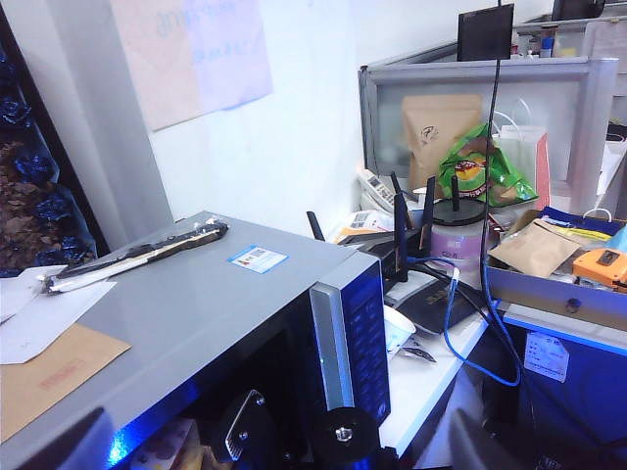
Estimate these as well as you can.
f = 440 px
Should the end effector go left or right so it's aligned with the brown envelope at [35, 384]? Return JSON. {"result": "left"}
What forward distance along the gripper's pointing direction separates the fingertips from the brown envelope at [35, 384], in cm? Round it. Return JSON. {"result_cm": 20}
